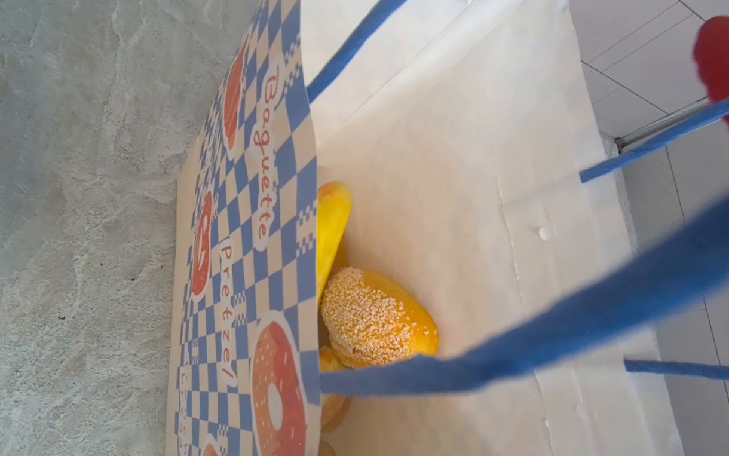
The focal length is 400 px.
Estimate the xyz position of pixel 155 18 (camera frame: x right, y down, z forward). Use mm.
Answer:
(-214, -199, 387)

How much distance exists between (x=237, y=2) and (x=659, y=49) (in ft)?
2.124

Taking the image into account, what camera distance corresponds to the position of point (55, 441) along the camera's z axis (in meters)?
0.253

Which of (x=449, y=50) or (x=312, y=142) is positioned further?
(x=449, y=50)

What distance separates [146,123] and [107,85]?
4.6cm

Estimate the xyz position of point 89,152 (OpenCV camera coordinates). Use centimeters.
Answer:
(-23.9, -6.2, 31.8)

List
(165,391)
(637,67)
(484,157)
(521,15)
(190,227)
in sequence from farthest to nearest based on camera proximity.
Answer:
(637,67), (165,391), (190,227), (484,157), (521,15)

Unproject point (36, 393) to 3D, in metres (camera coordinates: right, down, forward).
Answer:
(-0.237, 0.112, 0.254)

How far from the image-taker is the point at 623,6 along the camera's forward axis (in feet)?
2.096

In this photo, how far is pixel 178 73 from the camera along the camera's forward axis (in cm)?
38.5

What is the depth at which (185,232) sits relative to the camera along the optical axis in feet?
0.978

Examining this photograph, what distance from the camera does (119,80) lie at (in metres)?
0.350

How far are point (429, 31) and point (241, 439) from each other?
201 millimetres

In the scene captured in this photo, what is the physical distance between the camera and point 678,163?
890 millimetres

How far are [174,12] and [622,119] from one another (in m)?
0.809

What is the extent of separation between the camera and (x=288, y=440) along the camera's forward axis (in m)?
0.106

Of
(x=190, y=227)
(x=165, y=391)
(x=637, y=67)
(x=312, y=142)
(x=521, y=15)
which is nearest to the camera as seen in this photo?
(x=312, y=142)

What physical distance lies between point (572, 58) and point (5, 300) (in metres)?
0.387

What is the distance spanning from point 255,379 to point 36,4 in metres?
0.401

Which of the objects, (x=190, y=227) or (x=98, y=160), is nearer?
(x=190, y=227)

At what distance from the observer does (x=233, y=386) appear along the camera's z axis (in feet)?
0.487

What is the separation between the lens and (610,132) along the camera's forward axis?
872mm

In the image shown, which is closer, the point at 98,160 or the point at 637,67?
the point at 98,160
